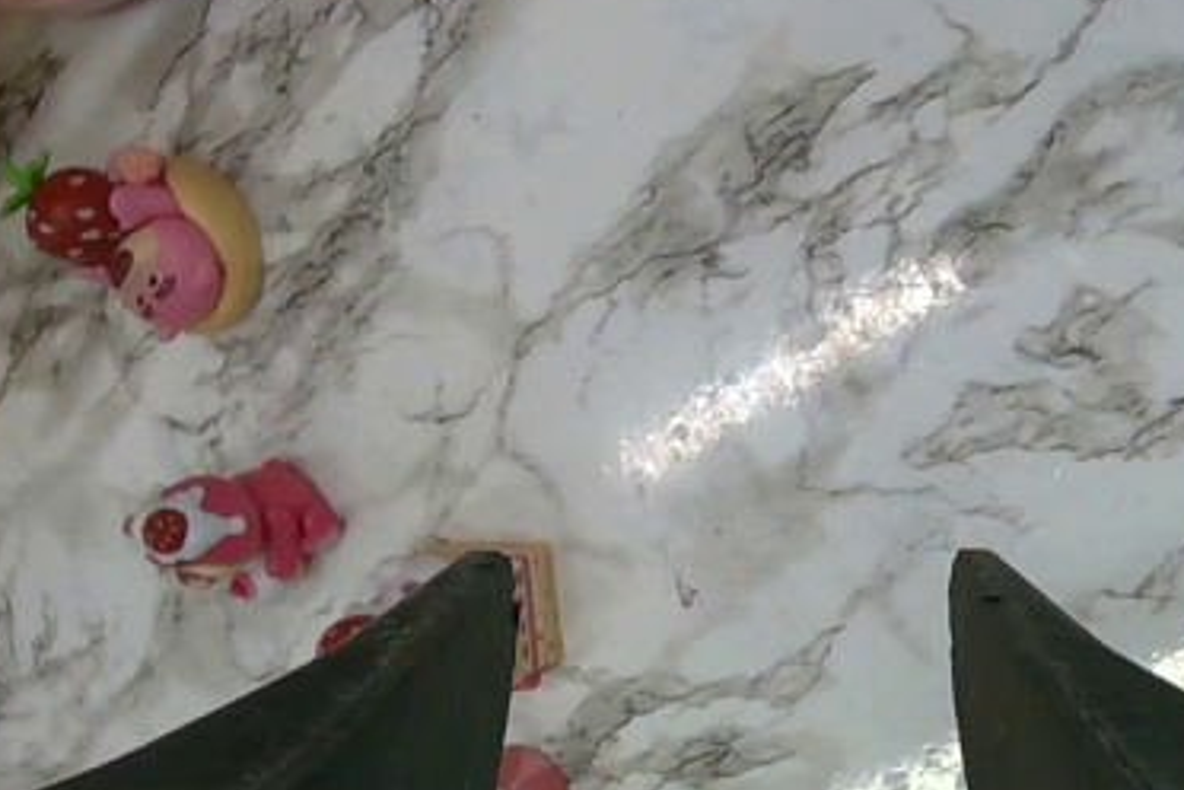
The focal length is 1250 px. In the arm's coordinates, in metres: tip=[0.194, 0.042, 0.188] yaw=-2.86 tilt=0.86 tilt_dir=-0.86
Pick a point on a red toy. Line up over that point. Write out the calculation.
Red toy: pixel (208, 524)
Where the gripper would land: (1071, 422)
Gap right in the picture ≈ -0.245 m
Gap up in the picture ≈ -0.034 m
Picture right, in the arm's axes = (cos(yaw), sin(yaw)) = (cos(-2.86), sin(-2.86)) = (-0.961, -0.278)
Picture up, in the arm's axes = (-sin(yaw), cos(yaw)) = (0.278, -0.961)
Move = gap right × picture right + gap up × picture up = -0.245 × (-0.961, -0.278) + (-0.034) × (0.278, -0.961) = (0.226, 0.101) m
Target = tip + move = (0.194, 0.042) + (0.226, 0.101) = (0.420, 0.143) m
Distance to move = √(0.226² + 0.101²) = 0.248 m
Already lined up (within 0.02 m)? 0.248 ≥ 0.02, so no
